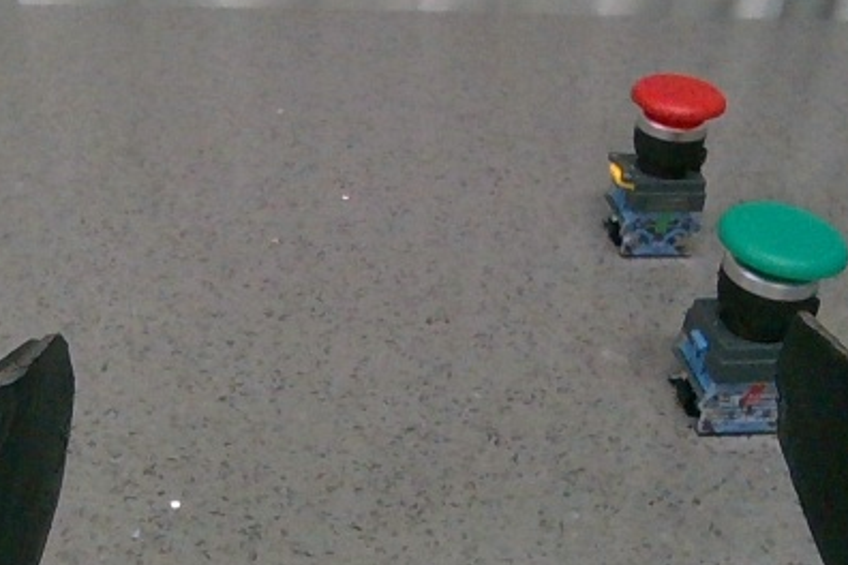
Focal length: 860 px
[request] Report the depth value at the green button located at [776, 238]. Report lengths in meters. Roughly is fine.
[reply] Its depth is about 0.26 m.
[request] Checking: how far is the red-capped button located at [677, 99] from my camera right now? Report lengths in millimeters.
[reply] The depth is 352 mm.
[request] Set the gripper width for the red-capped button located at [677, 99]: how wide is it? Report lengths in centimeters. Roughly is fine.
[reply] Around 4 cm, I'd say.
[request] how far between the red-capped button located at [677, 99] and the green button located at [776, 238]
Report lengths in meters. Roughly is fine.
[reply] It's about 0.10 m.
